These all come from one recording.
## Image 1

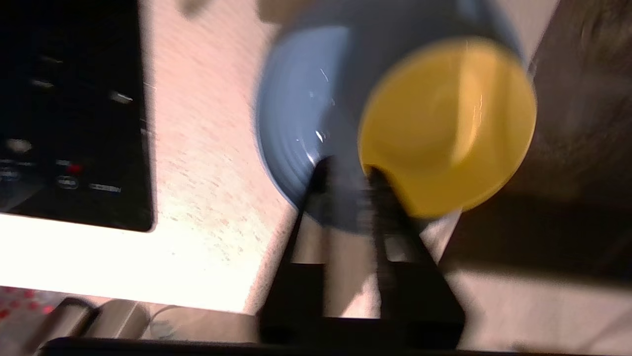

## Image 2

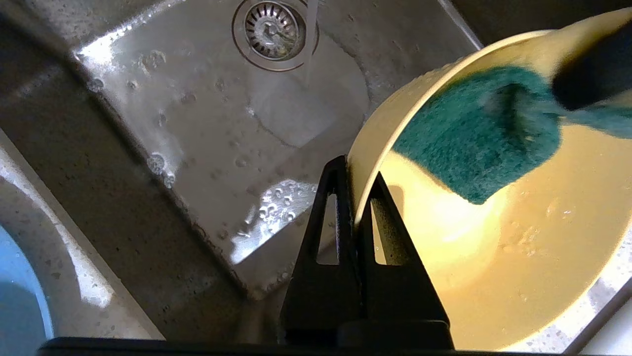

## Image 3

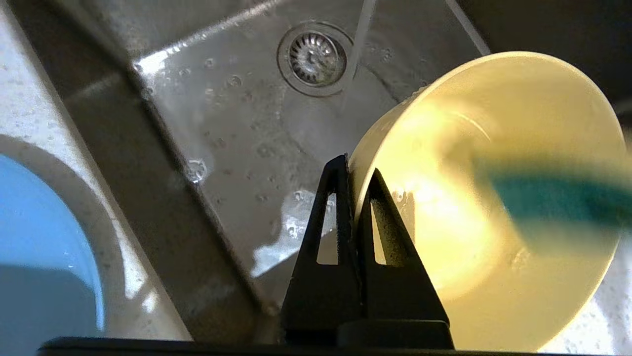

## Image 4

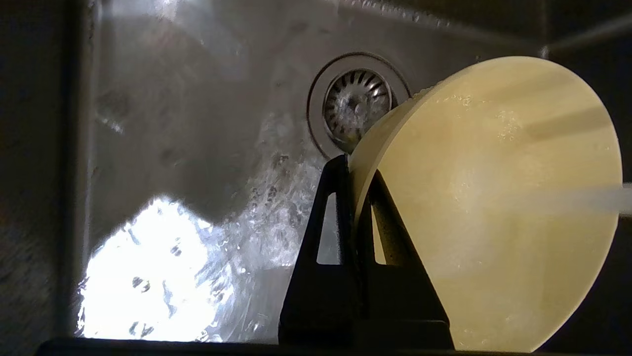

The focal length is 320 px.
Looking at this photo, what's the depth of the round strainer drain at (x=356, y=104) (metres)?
About 0.310 m from the camera.
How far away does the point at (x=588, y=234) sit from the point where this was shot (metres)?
Estimated at 0.139 m.
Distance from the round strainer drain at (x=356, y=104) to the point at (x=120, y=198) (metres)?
I get 0.218 m.
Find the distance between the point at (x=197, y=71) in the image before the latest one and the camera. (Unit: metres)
0.431 m or so.
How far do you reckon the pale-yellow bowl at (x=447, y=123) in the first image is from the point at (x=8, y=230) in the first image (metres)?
Roughly 0.412 m in a straight line.
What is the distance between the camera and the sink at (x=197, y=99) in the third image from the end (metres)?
Looks like 0.403 m.
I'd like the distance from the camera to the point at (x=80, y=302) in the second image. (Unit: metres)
0.176 m.
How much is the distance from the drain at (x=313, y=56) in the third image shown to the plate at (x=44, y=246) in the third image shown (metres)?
roughly 0.378 m
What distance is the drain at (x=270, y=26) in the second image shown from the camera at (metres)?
0.428 m.
